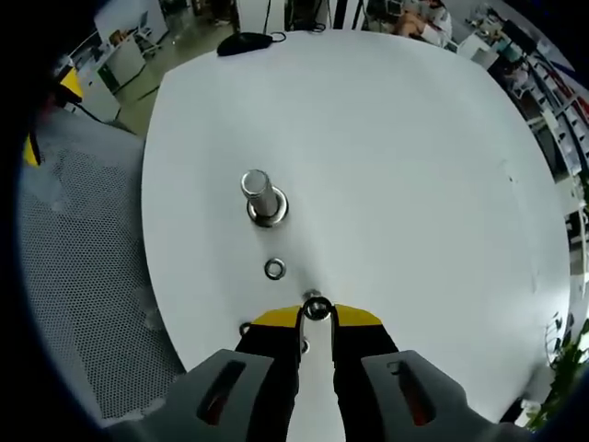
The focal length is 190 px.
1. What depth does the camera see the white table at <414, 184> at? Answer in centimeters.
20.2
2. Give me the range from the camera to the stud at <262, 195>. Answer in centimeters.
12.3
3. Point <375, 102> vs the loose washer at <275, 269>: is the first one farther from the camera?
yes
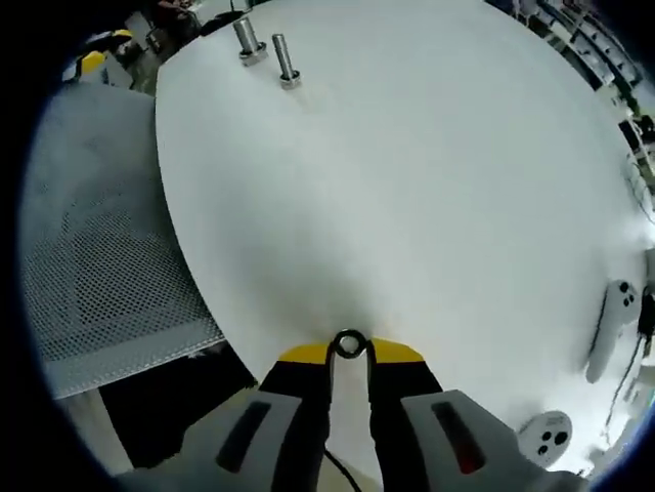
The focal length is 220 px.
4. What depth does the camera see the white table at <430, 185> at? Answer in centimeters.
14.0
5. Give me the range from the camera to point <312, 326>. Answer in centimeters.
13.0
6. Point <415, 331> vs point <374, 131>: is the first one farther from the camera?
no
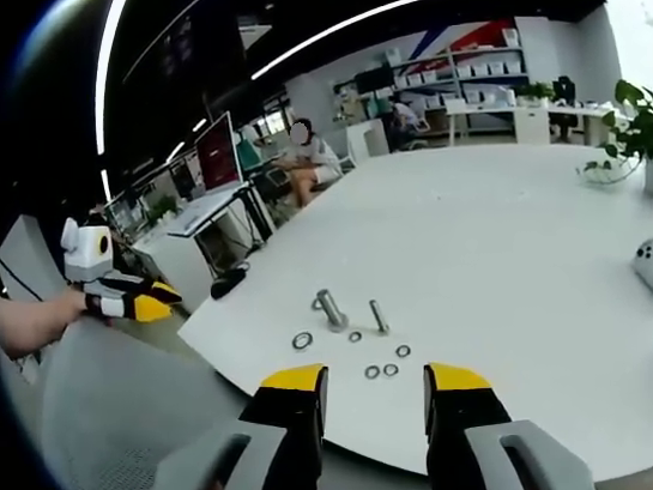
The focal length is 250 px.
7. What depth does the camera see the person at <303, 159> at? Answer in centimeters.
249.7
8. Give me the range from the camera to the stud at <331, 309>. Answer in centimeters.
36.4
9. The thin bolt at <379, 316> vs point <180, 141>: is the first one farther from the camera?
no
